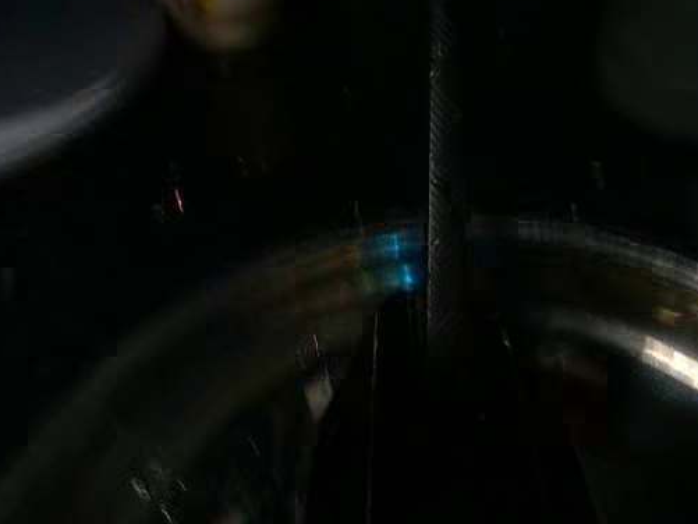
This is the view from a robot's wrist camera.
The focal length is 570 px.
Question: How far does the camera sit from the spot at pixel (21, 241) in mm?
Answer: 265 mm.

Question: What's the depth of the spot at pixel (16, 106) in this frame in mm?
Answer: 316 mm.

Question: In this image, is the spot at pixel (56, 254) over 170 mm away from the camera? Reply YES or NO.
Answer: YES.

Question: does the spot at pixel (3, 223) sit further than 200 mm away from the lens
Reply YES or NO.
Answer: YES.

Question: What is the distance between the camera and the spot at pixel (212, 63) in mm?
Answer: 337 mm.

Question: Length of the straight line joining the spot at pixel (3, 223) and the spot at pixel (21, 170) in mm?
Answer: 34 mm.

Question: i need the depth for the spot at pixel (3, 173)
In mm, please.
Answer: 294 mm.

